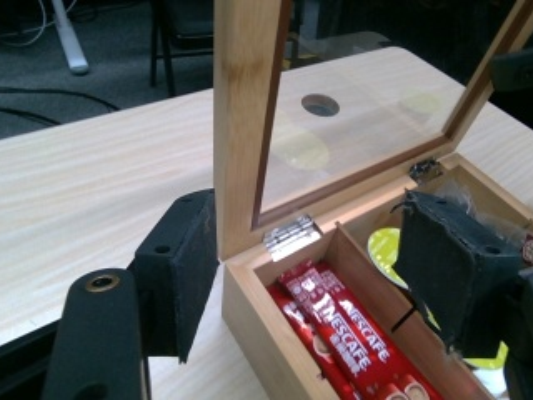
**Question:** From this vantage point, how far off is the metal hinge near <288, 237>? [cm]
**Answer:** Approximately 23.0 cm.

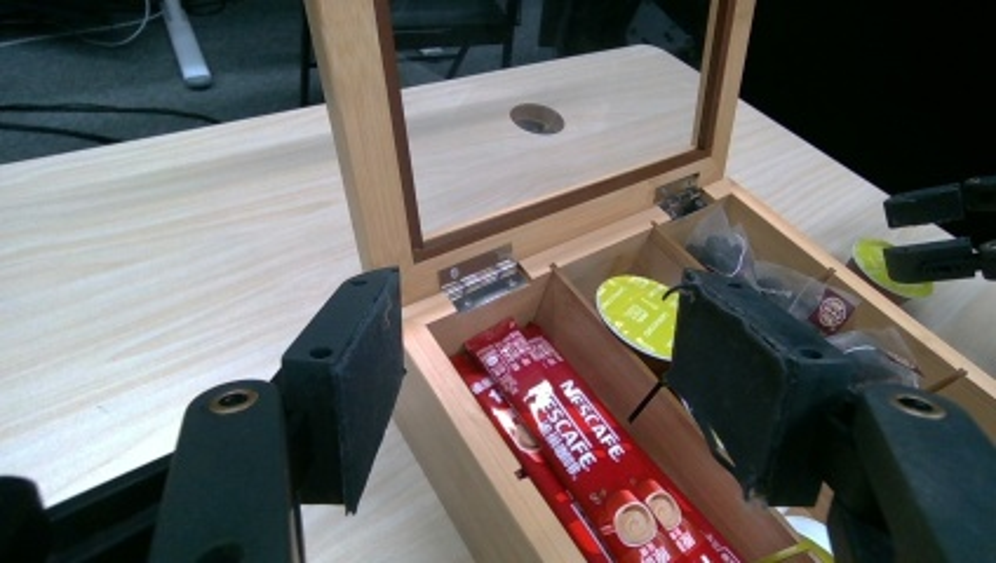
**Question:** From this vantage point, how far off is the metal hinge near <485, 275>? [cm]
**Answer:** Approximately 22.4 cm.

